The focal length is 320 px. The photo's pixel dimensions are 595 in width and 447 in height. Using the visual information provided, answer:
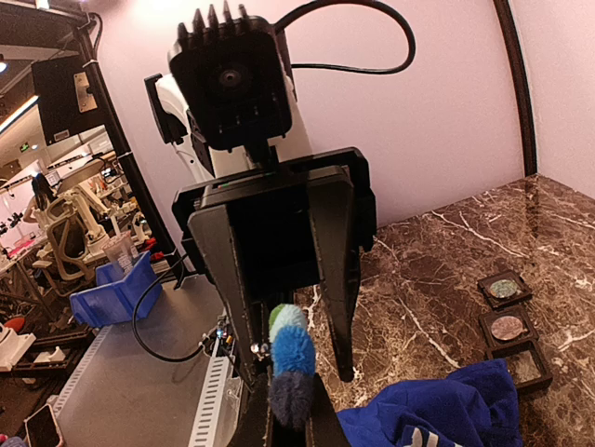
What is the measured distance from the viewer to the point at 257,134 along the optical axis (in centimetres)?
12.0

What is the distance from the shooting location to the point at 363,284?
0.560 m

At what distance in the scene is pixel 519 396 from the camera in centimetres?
25.4

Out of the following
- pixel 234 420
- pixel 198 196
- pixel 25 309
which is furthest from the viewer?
pixel 25 309

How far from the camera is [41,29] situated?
17.67 inches

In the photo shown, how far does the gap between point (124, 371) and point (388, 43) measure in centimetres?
87.4

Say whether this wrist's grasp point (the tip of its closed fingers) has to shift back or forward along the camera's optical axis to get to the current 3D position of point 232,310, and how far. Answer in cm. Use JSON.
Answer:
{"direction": "forward", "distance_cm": 2.3}

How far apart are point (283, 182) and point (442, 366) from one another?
0.341m

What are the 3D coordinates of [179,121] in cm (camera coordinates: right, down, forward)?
(-16.3, -15.2, 43.9)

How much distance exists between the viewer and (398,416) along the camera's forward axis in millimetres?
187

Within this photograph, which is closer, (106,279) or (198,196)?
(198,196)

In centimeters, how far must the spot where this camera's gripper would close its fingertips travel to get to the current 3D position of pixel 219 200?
8.4

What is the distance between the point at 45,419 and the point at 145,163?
62.5 cm

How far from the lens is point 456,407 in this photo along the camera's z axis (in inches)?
7.95

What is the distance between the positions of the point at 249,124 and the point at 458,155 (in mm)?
725

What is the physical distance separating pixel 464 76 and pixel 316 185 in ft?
2.324

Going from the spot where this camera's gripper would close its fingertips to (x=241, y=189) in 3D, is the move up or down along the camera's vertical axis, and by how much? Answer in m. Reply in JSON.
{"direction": "up", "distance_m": 0.068}

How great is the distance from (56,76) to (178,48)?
2.801ft

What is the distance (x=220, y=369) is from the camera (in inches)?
18.54

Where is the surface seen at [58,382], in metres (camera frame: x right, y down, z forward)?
(-0.525, 0.359, 0.528)

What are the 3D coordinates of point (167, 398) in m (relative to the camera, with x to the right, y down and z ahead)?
(-0.195, 0.279, 0.433)

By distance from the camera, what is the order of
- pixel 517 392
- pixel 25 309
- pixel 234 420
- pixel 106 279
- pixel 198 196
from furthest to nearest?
pixel 25 309 > pixel 106 279 > pixel 234 420 > pixel 517 392 > pixel 198 196

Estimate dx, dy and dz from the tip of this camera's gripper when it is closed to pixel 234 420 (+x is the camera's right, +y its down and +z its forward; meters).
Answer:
(-0.074, 0.212, 0.276)

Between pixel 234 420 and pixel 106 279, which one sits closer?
pixel 234 420

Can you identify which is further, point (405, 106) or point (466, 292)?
point (405, 106)

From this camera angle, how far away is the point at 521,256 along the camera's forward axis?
0.451 metres

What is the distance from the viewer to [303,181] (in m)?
0.141
